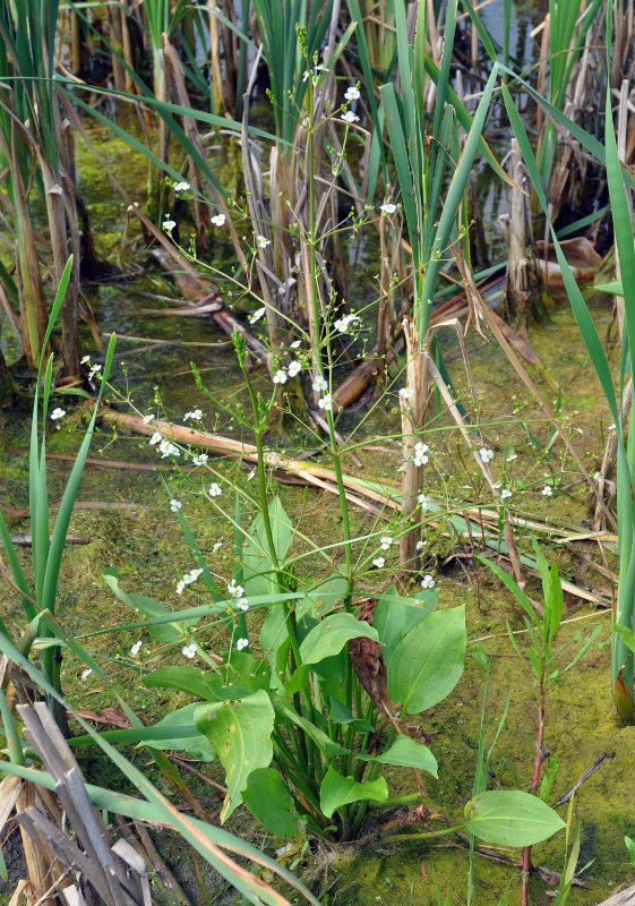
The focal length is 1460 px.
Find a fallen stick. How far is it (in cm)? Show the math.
Pixel: (251, 456)
Endpoints: (100, 411), (398, 504)
Span in pixels = √((398 - 100)² + (504 - 411)²) = 312 px
Real span ≈ 43.9 cm
Distance = focal length × real span / span in pixels = 1460 × 43.9 / 312 = 205.4 cm
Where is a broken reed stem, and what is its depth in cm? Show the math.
Pixel: (409, 445)
Endpoints: (409, 570), (413, 325)
Span in pixels = √((413 - 409)² + (570 - 325)²) = 245 px
Real span ≈ 28.9 cm
Distance = focal length × real span / span in pixels = 1460 × 28.9 / 245 = 172.2 cm
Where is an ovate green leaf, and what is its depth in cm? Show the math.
Pixel: (239, 740)
Endpoints: (225, 820), (241, 699)
Span in pixels = √((241 - 225)² + (820 - 699)²) = 122 px
Real span ≈ 11.3 cm
Distance = focal length × real span / span in pixels = 1460 × 11.3 / 122 = 135.2 cm
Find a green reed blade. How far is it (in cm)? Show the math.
Pixel: (70, 497)
Endpoints: (43, 608), (113, 334)
Span in pixels = √((113 - 43)² + (608 - 334)²) = 283 px
Real span ≈ 27.8 cm
Distance = focal length × real span / span in pixels = 1460 × 27.8 / 283 = 143.4 cm
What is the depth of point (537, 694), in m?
1.709
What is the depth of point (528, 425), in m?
2.199
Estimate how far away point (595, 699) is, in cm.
170.2
